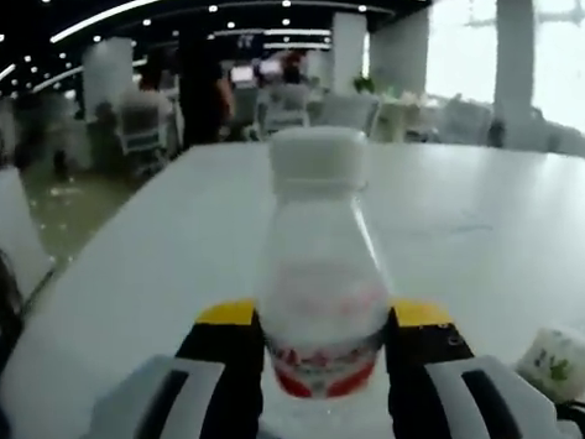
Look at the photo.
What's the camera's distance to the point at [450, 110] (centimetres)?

201.5 centimetres.

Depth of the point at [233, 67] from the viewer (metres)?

2.556 metres.

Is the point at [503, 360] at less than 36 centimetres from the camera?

Yes.

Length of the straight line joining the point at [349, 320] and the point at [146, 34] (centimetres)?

649.7 centimetres.

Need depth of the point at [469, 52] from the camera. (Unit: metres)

2.321 metres.

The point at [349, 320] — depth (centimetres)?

8.0 centimetres.

